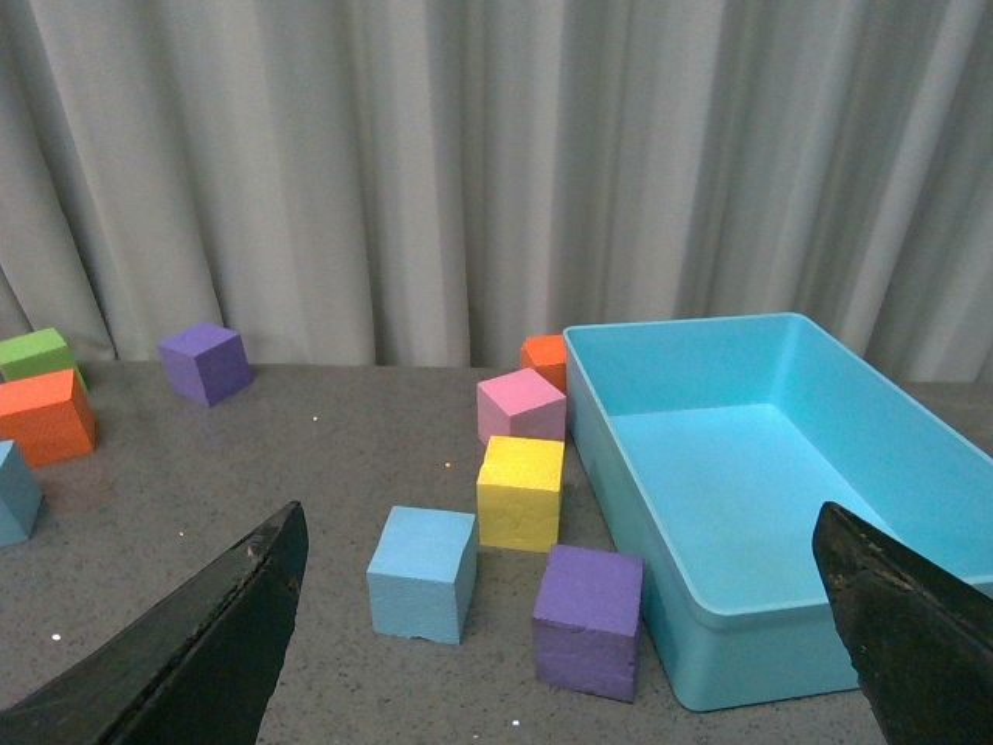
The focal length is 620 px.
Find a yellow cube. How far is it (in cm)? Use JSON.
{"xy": [518, 485], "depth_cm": 44.5}
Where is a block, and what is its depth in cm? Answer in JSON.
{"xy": [422, 567], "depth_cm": 38.9}
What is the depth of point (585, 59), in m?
0.59
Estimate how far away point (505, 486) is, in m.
0.45
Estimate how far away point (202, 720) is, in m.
0.07
